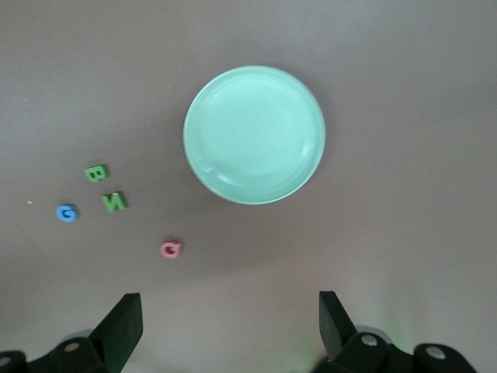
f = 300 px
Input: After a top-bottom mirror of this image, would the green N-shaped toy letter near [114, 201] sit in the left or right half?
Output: left
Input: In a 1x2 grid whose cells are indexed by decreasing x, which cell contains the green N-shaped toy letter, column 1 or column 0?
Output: column 1
